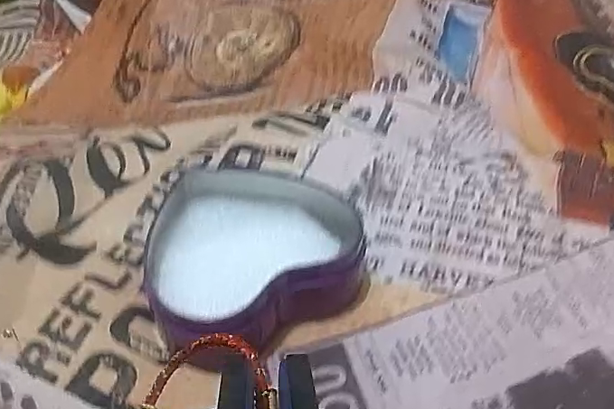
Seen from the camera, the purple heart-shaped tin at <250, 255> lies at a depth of 25 cm.
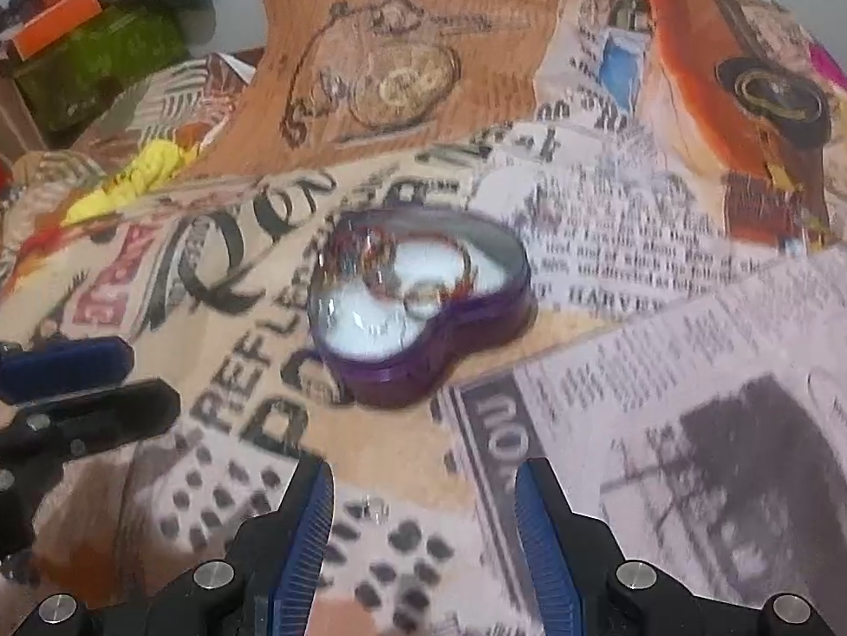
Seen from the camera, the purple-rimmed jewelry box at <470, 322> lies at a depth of 23 cm.
